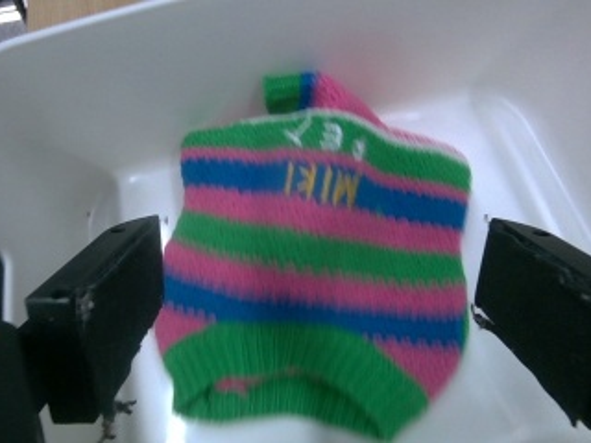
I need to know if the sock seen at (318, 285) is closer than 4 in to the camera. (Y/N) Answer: N
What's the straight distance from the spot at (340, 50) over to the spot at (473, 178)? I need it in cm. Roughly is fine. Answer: roughly 10 cm
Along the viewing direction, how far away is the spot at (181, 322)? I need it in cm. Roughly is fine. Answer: roughly 18 cm
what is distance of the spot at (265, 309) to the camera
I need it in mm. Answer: roughly 173 mm
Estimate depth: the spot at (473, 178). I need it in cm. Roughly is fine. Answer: roughly 23 cm
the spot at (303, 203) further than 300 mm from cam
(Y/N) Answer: N
